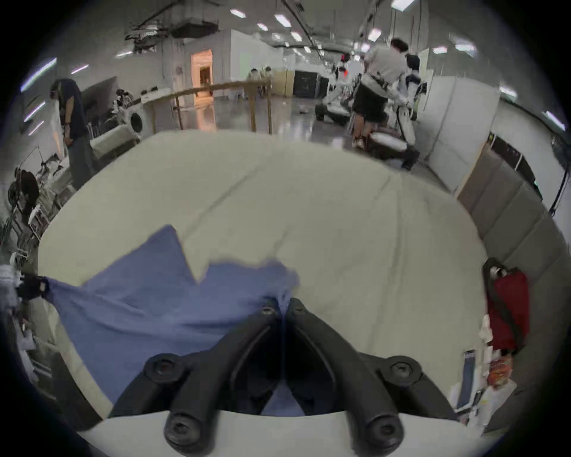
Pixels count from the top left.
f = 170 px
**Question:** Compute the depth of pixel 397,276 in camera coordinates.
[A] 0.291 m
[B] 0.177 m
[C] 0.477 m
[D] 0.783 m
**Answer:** A

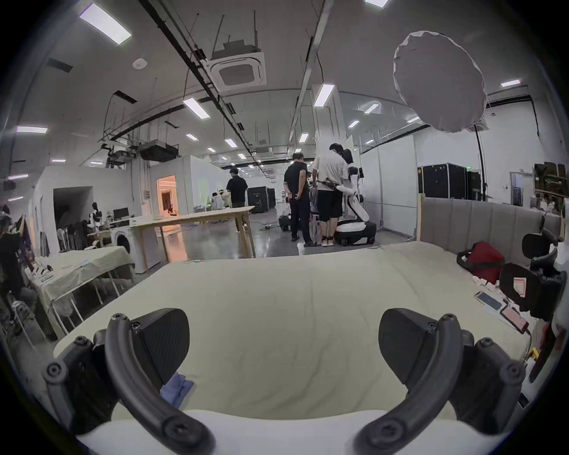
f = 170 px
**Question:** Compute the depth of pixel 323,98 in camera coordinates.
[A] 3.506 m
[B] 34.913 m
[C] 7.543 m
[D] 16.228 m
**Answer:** A

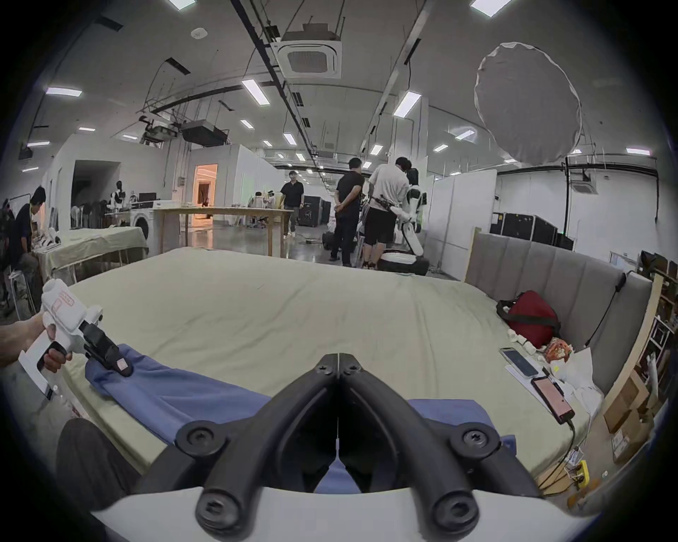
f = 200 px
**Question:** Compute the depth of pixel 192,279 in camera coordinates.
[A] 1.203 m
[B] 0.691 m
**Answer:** B

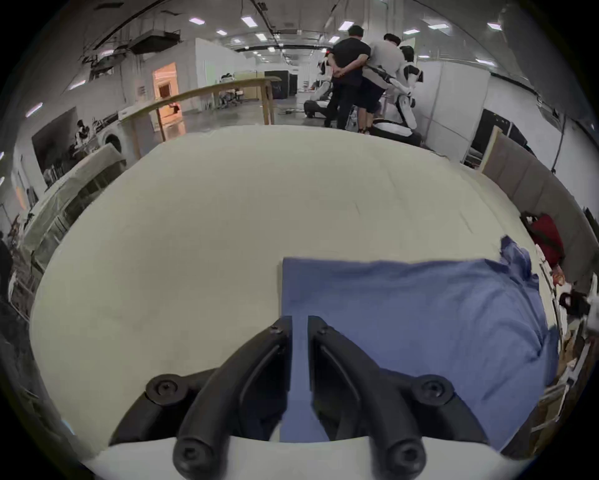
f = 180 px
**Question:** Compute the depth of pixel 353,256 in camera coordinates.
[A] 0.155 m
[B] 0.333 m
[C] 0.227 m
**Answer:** C

